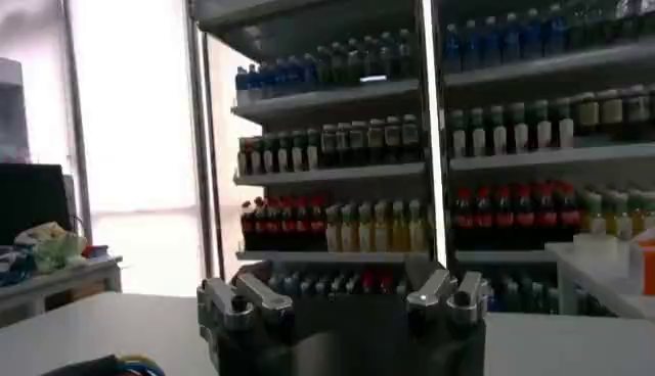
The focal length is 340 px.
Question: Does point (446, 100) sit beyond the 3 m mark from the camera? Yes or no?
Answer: no

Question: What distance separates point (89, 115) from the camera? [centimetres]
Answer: Its depth is about 276.7 cm.

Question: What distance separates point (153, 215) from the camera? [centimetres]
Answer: Depth: 262.9 cm.

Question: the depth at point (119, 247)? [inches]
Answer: Roughly 108.9 in.

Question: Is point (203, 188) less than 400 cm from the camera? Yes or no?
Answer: yes

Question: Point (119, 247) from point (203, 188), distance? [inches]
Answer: 39.9 in or so.

